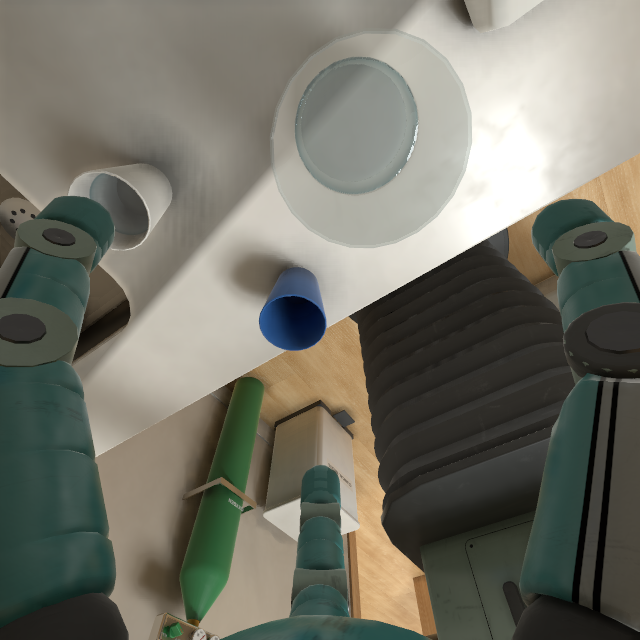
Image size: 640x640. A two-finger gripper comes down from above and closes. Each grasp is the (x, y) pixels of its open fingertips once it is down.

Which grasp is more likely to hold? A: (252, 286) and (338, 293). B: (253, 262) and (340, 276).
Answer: A

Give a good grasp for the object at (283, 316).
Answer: [[252, 301], [336, 312]]

